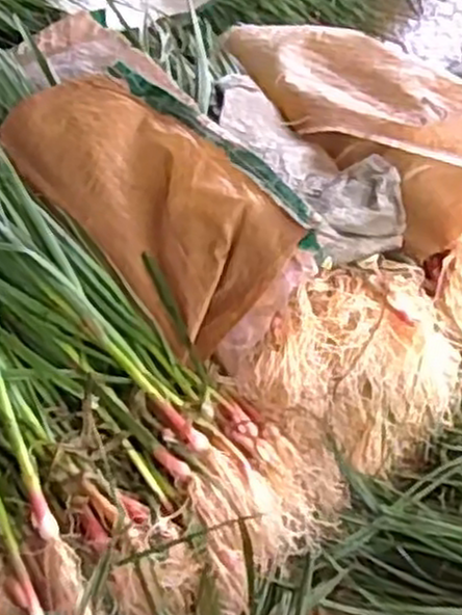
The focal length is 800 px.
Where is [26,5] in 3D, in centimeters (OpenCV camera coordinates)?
(-30.1, -44.5, 112.0)

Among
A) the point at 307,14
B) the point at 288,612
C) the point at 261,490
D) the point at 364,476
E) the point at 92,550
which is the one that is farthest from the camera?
the point at 307,14

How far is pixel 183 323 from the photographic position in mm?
762

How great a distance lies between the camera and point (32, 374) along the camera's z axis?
27.59 inches

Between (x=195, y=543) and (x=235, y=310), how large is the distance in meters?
0.208

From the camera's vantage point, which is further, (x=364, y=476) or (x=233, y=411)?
(x=364, y=476)

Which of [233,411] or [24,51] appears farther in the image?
[24,51]

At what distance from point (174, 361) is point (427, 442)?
0.333 metres

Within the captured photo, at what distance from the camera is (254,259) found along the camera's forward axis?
2.439ft

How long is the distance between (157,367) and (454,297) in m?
0.332

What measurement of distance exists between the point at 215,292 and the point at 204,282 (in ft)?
0.051

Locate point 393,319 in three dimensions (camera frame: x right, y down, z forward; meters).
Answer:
(0.152, 0.010, 0.773)

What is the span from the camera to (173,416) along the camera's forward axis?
711mm

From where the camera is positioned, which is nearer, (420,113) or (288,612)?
(288,612)

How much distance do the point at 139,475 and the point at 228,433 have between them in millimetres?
92

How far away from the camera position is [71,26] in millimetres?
999

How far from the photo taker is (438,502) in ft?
2.997

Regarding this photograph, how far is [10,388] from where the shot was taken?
67.7 cm

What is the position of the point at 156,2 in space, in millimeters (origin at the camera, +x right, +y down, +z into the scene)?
(-132, -545, 1374)

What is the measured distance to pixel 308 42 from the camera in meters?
1.069

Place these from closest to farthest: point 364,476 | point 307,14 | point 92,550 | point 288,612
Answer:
1. point 92,550
2. point 288,612
3. point 364,476
4. point 307,14

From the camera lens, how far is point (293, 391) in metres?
0.763

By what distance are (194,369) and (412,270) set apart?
281 mm
